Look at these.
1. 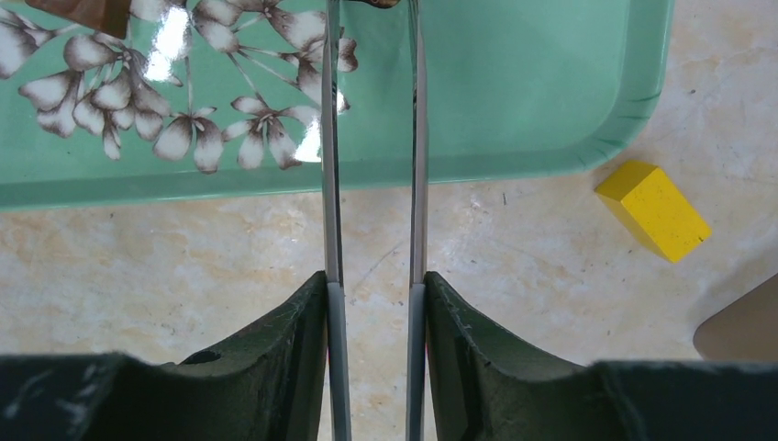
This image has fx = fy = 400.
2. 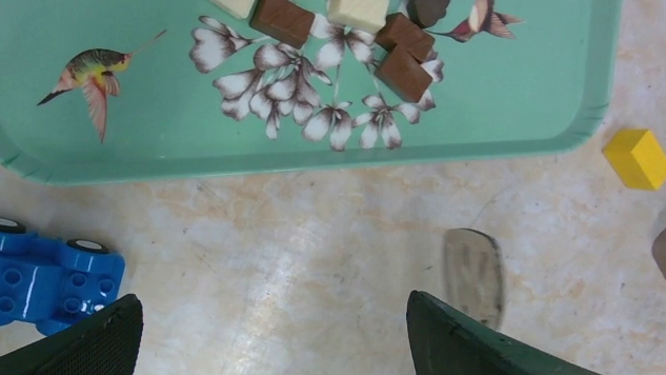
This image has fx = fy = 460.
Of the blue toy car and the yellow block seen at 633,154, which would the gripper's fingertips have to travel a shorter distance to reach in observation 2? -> The blue toy car
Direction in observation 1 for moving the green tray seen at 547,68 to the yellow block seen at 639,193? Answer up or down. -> Down
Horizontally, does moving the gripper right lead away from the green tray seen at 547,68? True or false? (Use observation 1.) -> False
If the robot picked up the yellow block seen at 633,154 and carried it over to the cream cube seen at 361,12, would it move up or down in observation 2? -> Up
